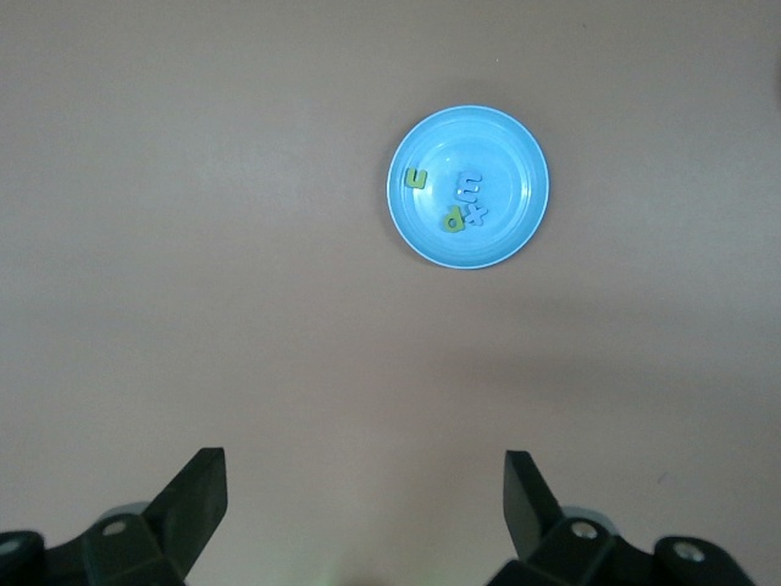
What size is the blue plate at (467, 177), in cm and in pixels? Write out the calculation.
Physical size ≈ 19.9 cm
Edges: (467, 105), (467, 267)
Size in pixels = 267 - 105 = 162 px
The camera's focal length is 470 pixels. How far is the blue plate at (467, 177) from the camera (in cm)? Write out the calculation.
Depth = focal length * physical size / size in pixels = 470 * 19.9 / 162 = 57.7 cm
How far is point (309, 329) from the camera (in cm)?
65.2
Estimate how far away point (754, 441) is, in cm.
63.5
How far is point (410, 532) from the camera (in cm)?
68.9
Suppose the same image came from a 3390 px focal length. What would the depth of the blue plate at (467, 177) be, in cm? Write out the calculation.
Depth = focal length * physical size / size in pixels = 3390 * 19.9 / 162 = 416.4 cm
